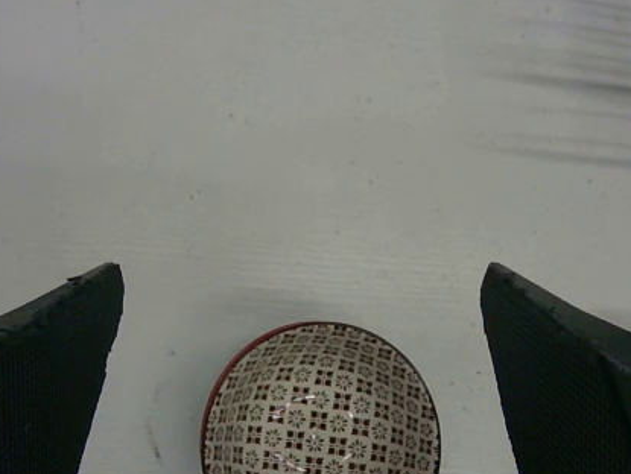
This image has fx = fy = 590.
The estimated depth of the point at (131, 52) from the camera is 38.3 centimeters.
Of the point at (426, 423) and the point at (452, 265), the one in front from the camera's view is the point at (426, 423).
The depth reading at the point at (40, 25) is 37.7 centimeters.
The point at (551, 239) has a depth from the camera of 40.8 centimeters.
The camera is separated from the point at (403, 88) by 40.9 centimeters.
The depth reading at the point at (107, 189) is 36.6 centimeters.
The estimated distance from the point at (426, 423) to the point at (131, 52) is 28.9 centimeters.
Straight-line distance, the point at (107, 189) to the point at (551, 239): 29.7 centimeters.
